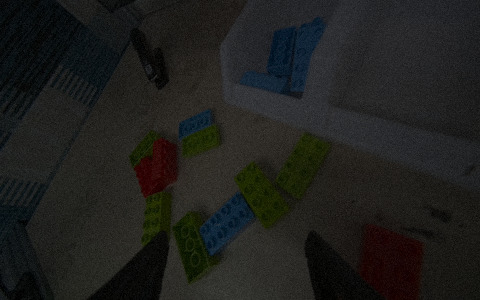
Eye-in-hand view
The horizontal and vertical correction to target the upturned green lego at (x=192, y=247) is 5.1 cm to the left and 9.8 cm down.
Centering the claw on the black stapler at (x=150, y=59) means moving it 18.2 cm to the left and 8.3 cm up.
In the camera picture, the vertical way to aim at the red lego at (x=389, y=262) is down.
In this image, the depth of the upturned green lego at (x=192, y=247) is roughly 19.7 cm.
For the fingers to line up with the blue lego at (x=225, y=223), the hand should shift 1.1 cm to the left.
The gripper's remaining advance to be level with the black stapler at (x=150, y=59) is 34.6 cm.
